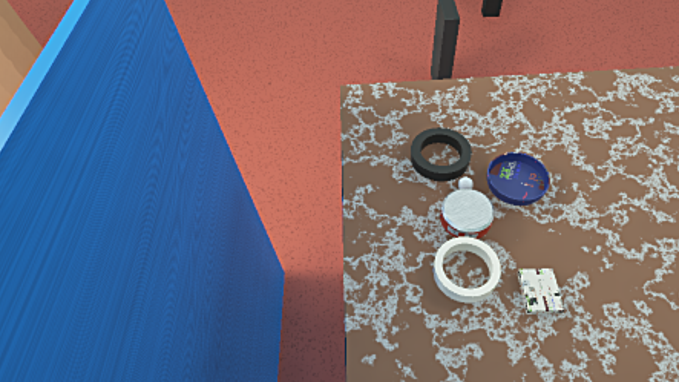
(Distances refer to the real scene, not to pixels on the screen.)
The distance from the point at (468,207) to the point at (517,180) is 13.4 centimeters.
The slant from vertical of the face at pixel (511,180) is 90 deg.
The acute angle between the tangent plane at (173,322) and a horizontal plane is 90 deg.
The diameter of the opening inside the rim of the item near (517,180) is 10.2 centimeters.
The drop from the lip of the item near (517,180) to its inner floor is 1.9 centimeters.
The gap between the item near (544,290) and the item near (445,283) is 3.1 centimeters.
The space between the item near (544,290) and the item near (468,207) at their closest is 7.7 centimeters.
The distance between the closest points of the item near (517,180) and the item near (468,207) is 2.9 centimeters.
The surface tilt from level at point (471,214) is 0 deg.
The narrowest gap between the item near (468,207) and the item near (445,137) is 4.2 centimeters.
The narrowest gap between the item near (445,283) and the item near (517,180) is 10.3 centimeters.
